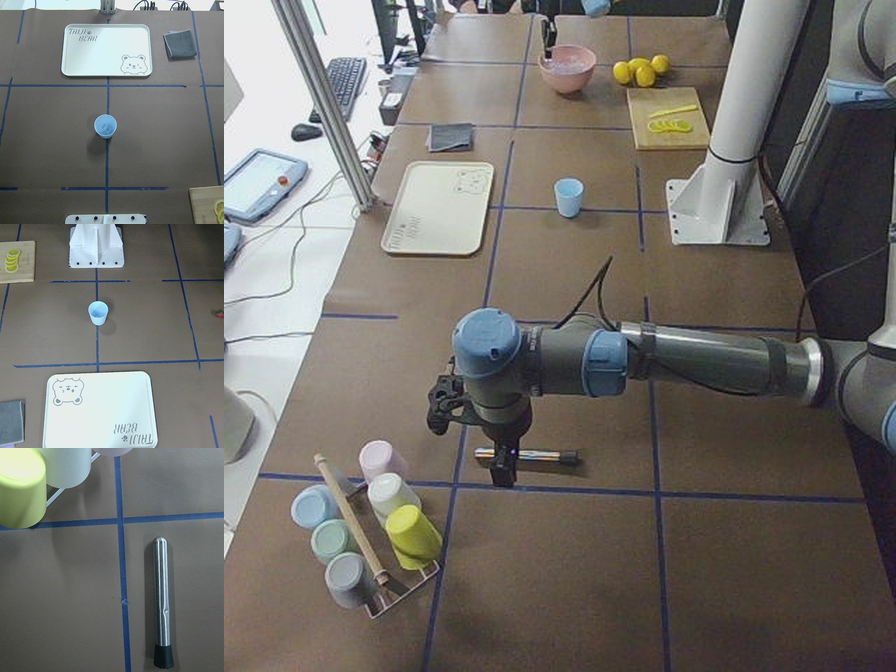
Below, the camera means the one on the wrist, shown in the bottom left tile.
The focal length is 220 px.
The estimated depth of point (x=61, y=491) from the camera is 35.2 centimetres.
The steel muddler seen at (x=160, y=606) lies at roughly 34.7 centimetres from the camera.
Along the camera's viewing axis, point (x=145, y=513) is 35.8 centimetres out.
The segment joining the steel muddler seen at (x=160, y=606) and point (x=154, y=645) has a length of 7.0 centimetres.
